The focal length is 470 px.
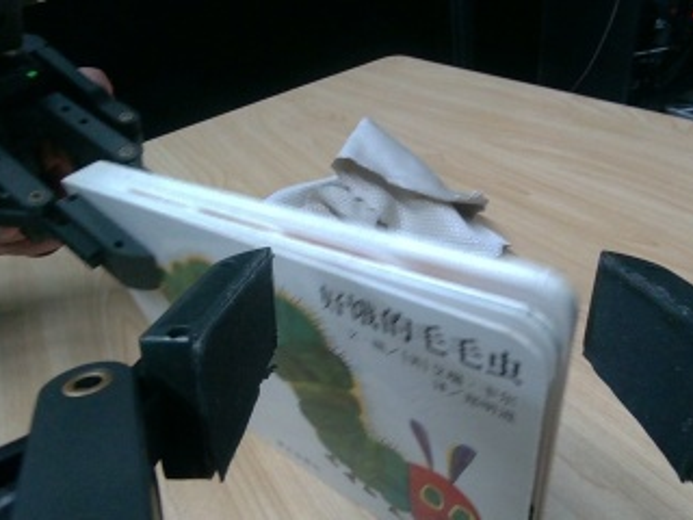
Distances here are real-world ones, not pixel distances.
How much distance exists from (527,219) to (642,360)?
0.856 ft

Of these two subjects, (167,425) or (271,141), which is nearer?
(167,425)

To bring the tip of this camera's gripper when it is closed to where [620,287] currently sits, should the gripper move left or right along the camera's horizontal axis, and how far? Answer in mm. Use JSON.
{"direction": "right", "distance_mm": 31}

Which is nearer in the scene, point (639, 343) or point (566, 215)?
point (639, 343)

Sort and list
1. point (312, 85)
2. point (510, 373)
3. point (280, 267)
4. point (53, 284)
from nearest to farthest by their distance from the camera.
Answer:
point (510, 373) < point (280, 267) < point (53, 284) < point (312, 85)

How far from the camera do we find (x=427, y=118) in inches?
19.41

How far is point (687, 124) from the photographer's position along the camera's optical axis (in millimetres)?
389

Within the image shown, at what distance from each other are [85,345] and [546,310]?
0.293 metres

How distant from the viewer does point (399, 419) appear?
0.439 feet

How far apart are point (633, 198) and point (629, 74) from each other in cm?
131.7

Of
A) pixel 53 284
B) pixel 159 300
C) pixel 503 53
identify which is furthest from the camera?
pixel 503 53

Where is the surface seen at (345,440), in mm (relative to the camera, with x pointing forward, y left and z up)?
(165, 0, -63)

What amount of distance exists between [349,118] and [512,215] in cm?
26.5

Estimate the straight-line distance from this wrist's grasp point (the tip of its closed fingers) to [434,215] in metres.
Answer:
0.195

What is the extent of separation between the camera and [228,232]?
0.461 ft

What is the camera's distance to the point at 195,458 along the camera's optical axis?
0.068m

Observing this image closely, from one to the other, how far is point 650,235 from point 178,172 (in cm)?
42.5

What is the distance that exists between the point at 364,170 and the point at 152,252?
0.563 ft

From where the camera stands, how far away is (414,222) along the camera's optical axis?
0.311 m

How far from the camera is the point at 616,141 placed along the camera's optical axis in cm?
38.6

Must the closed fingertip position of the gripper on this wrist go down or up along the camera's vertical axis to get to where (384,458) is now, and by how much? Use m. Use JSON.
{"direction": "down", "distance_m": 0.058}

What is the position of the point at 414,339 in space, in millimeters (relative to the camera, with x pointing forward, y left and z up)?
(111, -16, -19)

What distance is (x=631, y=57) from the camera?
1.312 m

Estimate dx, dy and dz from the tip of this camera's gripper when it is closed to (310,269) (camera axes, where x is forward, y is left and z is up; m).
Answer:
(0.013, 0.027, 0.004)

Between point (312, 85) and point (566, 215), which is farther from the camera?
point (312, 85)

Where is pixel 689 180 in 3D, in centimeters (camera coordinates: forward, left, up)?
(32.2, -25.0, 5.8)

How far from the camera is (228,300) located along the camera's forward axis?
0.249 feet
